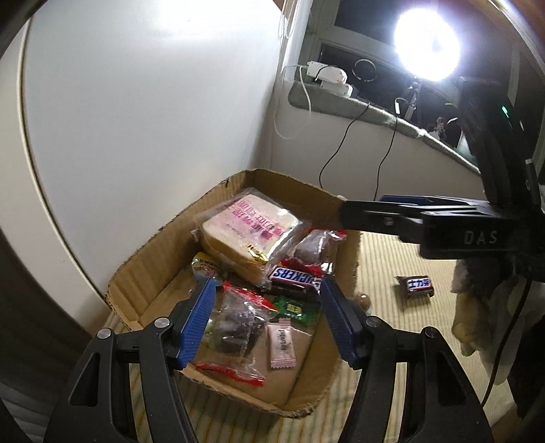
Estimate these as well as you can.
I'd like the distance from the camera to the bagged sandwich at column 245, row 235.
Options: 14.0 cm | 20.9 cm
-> 20.9 cm
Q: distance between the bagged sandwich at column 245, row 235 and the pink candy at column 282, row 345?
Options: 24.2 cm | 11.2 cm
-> 11.2 cm
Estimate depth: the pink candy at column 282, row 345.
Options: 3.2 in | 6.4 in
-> 6.4 in
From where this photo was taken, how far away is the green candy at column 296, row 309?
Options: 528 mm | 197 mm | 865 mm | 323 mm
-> 197 mm
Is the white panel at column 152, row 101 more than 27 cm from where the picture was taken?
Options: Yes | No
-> No
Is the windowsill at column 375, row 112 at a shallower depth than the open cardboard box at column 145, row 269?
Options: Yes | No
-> No
